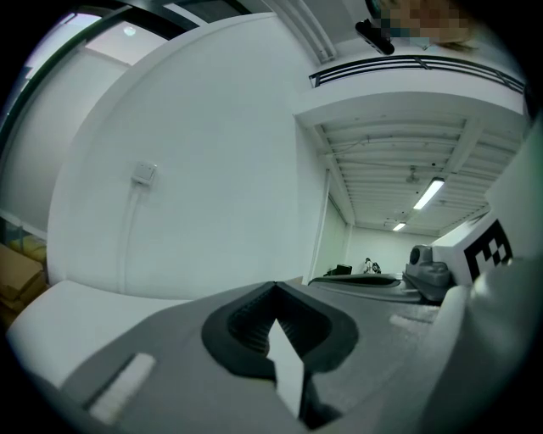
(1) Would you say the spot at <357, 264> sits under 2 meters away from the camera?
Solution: no
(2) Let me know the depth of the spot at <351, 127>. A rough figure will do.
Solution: approximately 1.2 meters
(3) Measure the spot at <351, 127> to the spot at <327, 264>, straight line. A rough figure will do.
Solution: approximately 3.0 meters
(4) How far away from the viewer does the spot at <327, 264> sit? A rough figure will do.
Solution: approximately 3.0 meters
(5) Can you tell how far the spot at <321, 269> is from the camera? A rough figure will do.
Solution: approximately 2.6 meters
